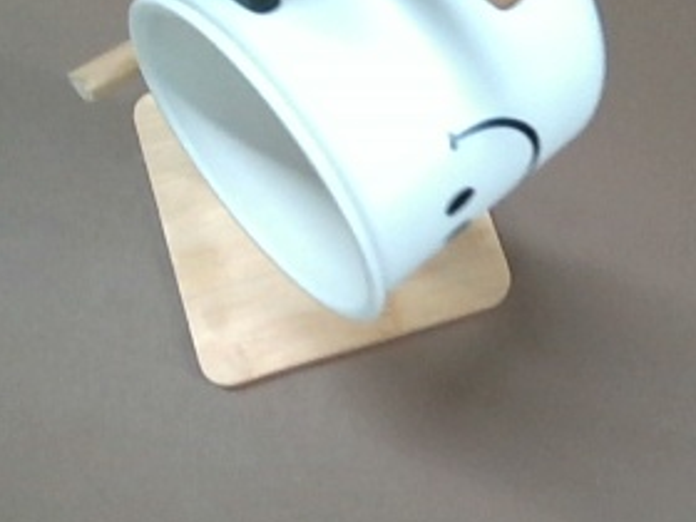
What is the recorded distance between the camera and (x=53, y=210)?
1.691 feet

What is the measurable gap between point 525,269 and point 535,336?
1.39 inches

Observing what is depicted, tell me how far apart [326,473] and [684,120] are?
0.266 metres

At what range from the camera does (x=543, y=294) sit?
1.611ft

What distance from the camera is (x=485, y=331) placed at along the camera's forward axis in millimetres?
488

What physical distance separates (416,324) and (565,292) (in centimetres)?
8.0

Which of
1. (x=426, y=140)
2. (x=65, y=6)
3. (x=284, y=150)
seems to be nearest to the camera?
(x=426, y=140)

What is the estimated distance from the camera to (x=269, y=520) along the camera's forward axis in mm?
470

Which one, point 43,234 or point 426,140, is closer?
point 426,140

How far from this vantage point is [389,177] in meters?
0.210

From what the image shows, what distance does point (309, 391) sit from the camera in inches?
19.08

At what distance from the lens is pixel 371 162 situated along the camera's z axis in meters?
0.207

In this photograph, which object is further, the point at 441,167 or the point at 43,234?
the point at 43,234

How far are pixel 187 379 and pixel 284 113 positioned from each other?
0.309m

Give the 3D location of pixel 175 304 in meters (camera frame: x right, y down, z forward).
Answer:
(-0.087, 0.022, 0.499)

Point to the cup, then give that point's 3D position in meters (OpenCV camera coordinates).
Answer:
(396, 110), at (0.011, -0.032, 0.209)

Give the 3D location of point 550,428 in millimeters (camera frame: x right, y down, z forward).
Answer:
(101, 84, 474)

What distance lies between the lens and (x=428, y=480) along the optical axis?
471 mm
